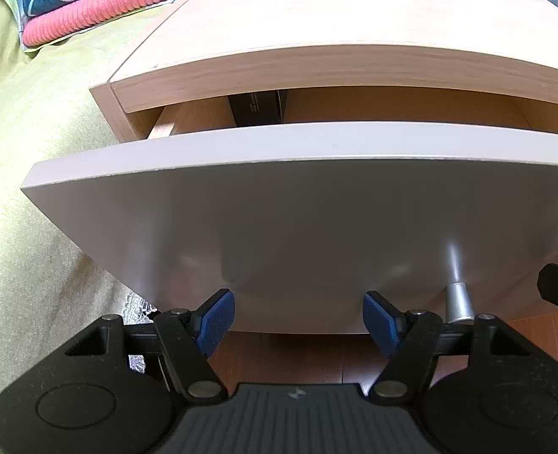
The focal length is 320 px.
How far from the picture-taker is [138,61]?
15.0 centimetres

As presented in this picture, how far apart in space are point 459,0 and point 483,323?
218 mm

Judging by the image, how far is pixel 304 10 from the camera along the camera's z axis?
0.505ft

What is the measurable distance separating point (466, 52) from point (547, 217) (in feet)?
0.278

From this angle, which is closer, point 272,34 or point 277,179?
point 277,179

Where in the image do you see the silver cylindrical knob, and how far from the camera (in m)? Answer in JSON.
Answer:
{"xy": [458, 305], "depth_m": 0.126}

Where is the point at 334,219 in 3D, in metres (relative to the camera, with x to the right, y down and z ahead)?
(0.017, -0.002, 0.097)

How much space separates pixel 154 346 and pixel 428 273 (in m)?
0.111

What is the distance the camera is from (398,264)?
11.8 cm

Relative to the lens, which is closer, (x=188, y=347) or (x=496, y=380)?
(x=496, y=380)

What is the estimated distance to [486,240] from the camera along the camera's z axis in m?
0.100

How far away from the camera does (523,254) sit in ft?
0.345

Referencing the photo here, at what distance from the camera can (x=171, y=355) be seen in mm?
75

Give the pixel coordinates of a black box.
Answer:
(258, 107)

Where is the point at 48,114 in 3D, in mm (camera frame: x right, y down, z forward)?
(-284, -134, 290)

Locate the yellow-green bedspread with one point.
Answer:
(15, 200)

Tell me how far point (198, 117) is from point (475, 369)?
202 millimetres

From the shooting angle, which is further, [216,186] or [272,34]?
[272,34]

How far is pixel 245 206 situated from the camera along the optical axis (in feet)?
0.318

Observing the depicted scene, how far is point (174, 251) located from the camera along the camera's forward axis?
127 mm
